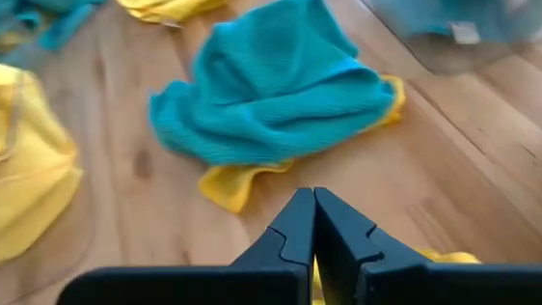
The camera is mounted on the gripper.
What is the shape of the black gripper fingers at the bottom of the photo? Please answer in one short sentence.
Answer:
The black gripper fingers are angular and taper to a narrow tip at the top.
What distance is the teal towel at column 276, row 88 from the camera at? A rough figure will do.
Answer:
about 0.25 meters
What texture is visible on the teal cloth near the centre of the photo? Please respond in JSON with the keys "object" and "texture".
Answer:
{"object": "teal cloth", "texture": "ribbed"}
What distance is there between point column 335, row 284 and the teal towel at column 276, row 88? A rough figure will do.
Answer:
about 0.19 meters
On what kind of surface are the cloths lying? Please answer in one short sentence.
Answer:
The cloths are lying on a light brown surface with a wood-grain appearance.
